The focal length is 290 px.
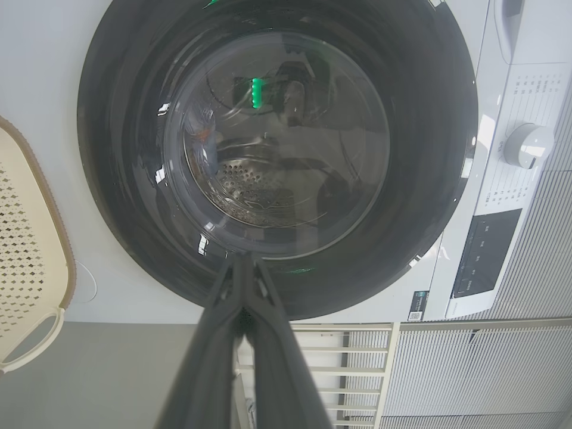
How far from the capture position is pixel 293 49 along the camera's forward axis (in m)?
0.340

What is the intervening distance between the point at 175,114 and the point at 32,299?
13.27 inches

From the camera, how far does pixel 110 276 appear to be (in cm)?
46.1

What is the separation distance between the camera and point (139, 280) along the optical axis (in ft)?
1.521

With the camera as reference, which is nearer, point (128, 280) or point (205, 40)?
point (205, 40)

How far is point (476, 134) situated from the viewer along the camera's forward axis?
0.349 m

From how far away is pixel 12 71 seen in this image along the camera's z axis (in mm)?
323

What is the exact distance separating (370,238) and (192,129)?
285 millimetres

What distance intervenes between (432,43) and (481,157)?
0.167 metres

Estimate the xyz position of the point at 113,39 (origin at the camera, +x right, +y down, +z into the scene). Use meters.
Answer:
(-0.190, -0.194, 0.290)

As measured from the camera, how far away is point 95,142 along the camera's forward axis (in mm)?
331

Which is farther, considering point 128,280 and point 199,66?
point 128,280

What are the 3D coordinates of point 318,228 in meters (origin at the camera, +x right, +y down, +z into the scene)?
(0.043, 0.022, 0.422)

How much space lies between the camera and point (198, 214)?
0.432m

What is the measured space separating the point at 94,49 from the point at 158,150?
134 mm

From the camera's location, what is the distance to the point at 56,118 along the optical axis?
350mm

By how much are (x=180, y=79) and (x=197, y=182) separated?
0.143 meters

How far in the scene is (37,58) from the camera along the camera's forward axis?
318mm

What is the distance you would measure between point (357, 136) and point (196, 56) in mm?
218

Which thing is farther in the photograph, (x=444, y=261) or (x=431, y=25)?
(x=444, y=261)

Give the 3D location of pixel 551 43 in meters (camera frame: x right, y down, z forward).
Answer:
(0.297, -0.192, 0.340)
